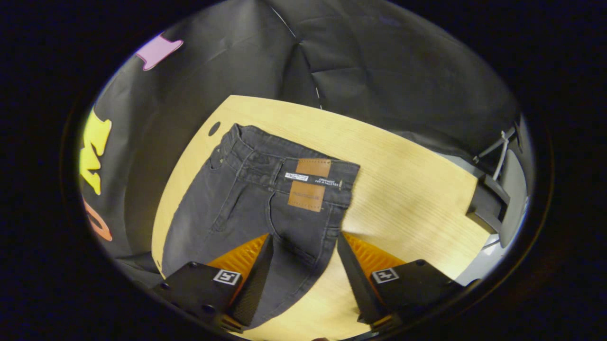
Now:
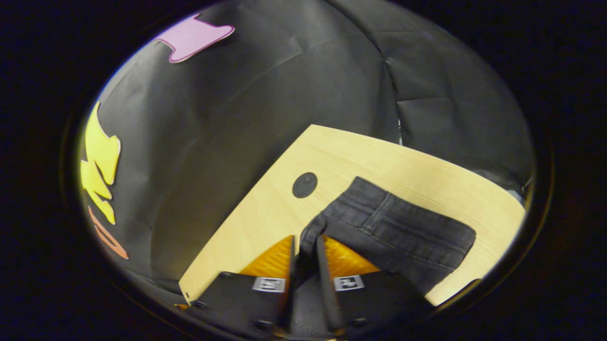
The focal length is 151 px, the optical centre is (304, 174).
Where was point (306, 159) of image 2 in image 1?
[219, 116]
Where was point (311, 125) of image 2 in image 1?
[230, 95]
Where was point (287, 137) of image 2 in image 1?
[214, 105]
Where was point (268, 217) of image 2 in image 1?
[196, 152]
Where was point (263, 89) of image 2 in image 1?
[198, 78]
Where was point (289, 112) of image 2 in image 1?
[215, 89]
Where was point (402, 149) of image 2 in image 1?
[259, 100]
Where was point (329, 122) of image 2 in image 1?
[243, 93]
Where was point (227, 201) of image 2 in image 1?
[177, 152]
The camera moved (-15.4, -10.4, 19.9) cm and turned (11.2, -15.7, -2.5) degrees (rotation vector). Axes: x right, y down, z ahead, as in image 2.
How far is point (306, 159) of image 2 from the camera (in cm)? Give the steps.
In image 1: (219, 116)
Lens distortion: too large to triangulate
Depth ≈ 32.0 cm
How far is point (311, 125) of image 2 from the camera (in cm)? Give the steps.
In image 1: (230, 95)
Lens distortion: too large to triangulate
Depth ≈ 40.3 cm
